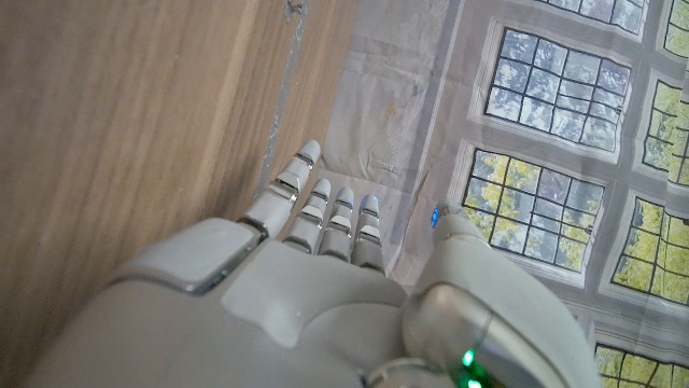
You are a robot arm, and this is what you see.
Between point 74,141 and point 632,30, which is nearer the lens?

point 74,141

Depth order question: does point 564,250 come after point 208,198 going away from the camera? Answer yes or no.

yes

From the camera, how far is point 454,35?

approx. 476 millimetres

